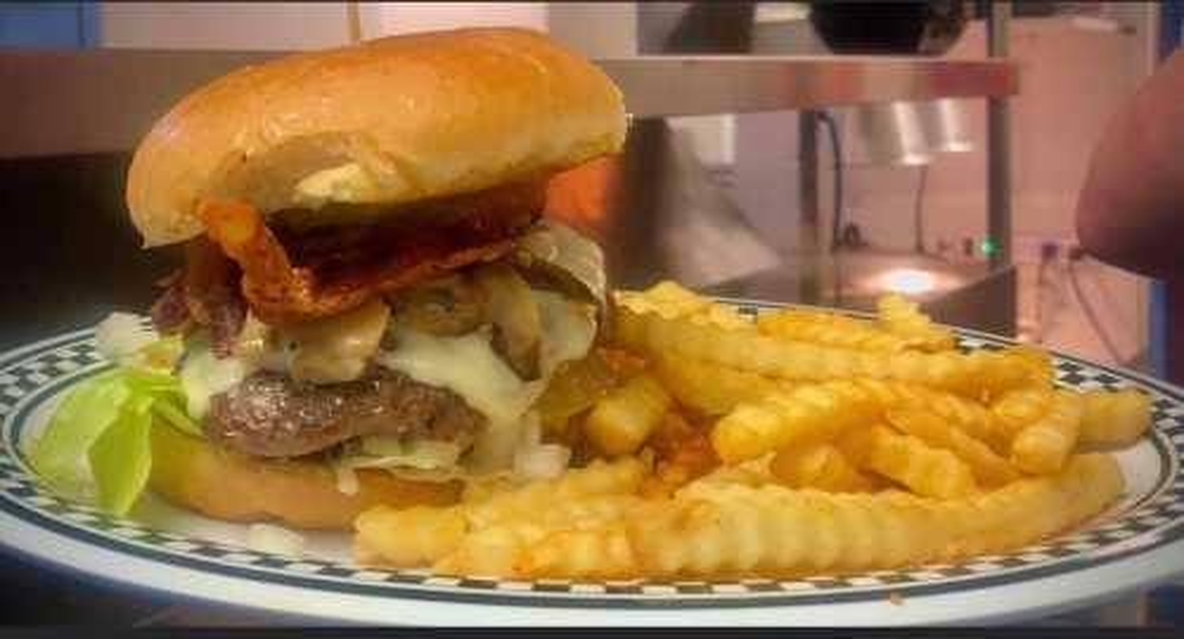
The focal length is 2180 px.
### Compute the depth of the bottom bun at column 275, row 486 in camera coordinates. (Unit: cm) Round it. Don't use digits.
Fifty centimetres

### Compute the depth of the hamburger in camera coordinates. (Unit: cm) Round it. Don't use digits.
Forty-nine centimetres

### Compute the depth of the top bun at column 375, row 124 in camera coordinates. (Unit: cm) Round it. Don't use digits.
Forty-eight centimetres

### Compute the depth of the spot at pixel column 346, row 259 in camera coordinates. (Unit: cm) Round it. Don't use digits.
Forty-nine centimetres

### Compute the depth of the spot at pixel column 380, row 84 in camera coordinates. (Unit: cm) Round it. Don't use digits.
Forty-nine centimetres

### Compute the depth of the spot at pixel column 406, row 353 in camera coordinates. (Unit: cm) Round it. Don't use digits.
Fifty centimetres

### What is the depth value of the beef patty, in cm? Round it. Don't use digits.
Forty-nine centimetres

